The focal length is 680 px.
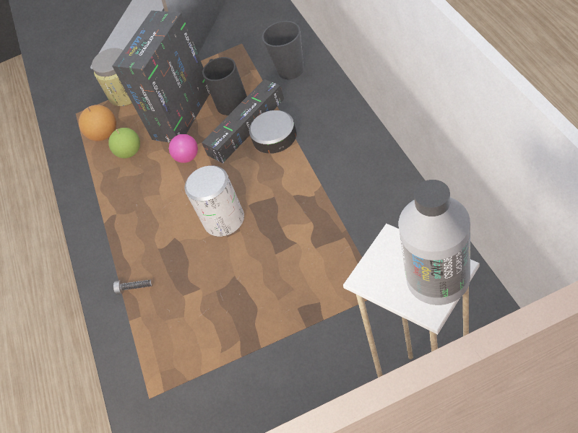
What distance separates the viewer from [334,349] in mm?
1013

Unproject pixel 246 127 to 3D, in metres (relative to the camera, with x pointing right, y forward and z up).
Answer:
(-0.080, 1.293, 0.169)

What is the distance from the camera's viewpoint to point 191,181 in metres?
1.121

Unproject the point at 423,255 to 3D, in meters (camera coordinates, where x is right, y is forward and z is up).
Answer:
(0.119, 0.604, -0.034)

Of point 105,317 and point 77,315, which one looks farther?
point 77,315

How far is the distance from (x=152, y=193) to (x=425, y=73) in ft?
1.904

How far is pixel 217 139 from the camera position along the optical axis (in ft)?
4.158

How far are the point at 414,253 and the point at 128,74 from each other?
2.537 feet

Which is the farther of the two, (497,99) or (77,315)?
(77,315)

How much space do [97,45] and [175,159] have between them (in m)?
0.482

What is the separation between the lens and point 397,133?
1.728 metres

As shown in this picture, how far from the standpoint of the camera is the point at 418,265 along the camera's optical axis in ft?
2.043

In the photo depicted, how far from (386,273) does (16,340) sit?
1.521 meters

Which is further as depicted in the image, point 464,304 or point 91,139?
point 91,139

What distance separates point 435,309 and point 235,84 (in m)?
0.765

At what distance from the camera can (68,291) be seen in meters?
1.985

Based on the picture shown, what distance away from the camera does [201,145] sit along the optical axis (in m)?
1.323

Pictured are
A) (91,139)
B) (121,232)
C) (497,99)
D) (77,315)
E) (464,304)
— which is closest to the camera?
(464,304)

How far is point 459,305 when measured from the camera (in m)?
1.012

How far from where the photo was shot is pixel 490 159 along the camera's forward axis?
1229 millimetres

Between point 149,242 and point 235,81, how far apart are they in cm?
35.0

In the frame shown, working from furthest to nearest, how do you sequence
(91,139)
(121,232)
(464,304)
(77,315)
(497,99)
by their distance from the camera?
(77,315) > (91,139) > (121,232) > (497,99) > (464,304)

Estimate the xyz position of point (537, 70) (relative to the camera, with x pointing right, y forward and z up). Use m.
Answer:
(0.766, 2.113, 0.452)
